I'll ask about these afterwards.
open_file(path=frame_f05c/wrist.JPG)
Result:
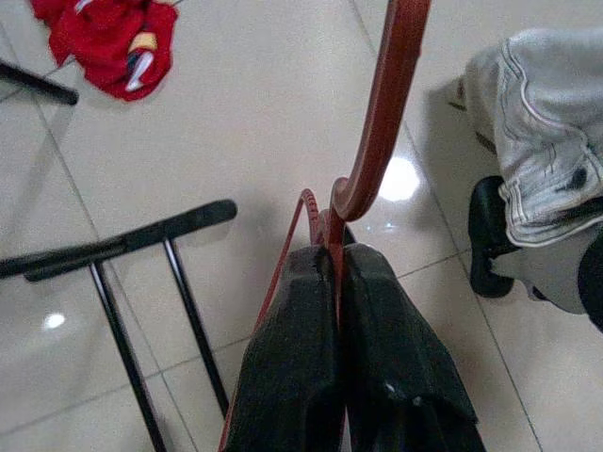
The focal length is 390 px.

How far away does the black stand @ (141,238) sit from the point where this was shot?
The camera is 25.6 inches from the black stand @ (141,238).
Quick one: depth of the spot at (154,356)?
Somewhere near 27.2 inches.
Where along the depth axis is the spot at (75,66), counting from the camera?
25.6 inches or so.
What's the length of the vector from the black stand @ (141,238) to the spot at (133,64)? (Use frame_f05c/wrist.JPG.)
Looks like 11.3 inches.
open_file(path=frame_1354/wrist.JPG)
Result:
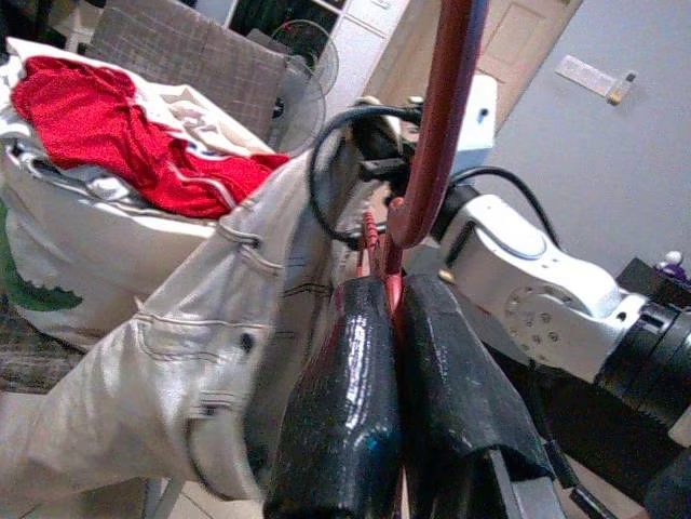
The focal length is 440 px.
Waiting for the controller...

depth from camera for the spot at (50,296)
About 23.1 inches.
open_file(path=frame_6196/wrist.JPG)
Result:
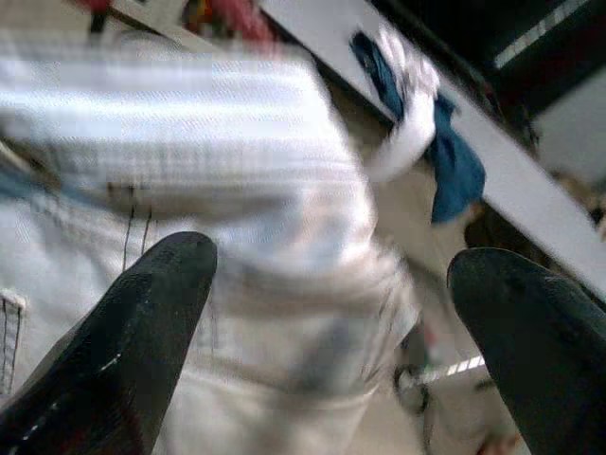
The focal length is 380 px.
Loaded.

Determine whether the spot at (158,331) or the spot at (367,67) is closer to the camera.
The spot at (158,331) is closer.
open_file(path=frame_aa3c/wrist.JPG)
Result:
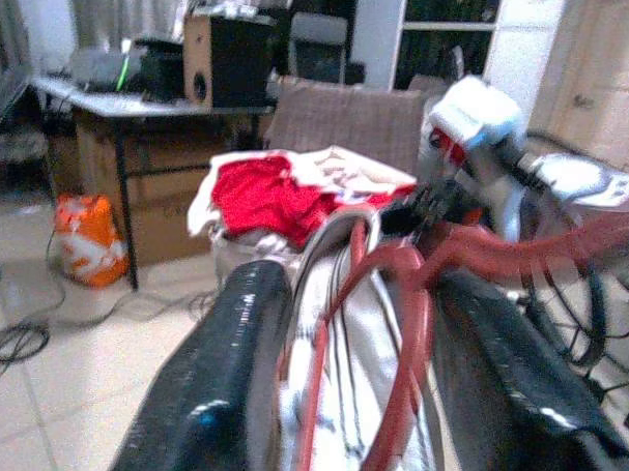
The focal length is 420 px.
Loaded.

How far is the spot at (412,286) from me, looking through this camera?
It's roughly 3.4 inches from the lens.
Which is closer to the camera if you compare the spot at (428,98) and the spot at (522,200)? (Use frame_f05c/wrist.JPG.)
That's the spot at (522,200).
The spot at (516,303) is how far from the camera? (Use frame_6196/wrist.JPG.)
3.0 inches or so.
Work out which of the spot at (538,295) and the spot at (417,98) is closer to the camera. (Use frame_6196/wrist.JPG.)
The spot at (538,295), it seems.
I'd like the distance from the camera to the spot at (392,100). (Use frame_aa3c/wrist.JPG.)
It's roughly 40.5 inches from the lens.
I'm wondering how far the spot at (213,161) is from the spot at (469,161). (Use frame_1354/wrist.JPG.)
I get 20.2 inches.
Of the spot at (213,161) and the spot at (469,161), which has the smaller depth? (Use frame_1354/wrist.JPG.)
The spot at (469,161) sits closer.
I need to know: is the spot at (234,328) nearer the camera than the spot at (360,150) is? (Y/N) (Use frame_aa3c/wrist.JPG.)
Y
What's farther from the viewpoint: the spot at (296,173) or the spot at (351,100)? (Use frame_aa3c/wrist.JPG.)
That would be the spot at (351,100).
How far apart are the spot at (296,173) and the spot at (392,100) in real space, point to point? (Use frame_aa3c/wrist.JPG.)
approx 15.4 inches
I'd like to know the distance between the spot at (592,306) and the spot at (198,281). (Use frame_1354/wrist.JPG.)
I get 12.9 inches.
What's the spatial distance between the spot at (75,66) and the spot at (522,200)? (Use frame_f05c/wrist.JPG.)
I get 27.9 inches.
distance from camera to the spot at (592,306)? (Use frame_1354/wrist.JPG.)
Depth: 9.5 inches.
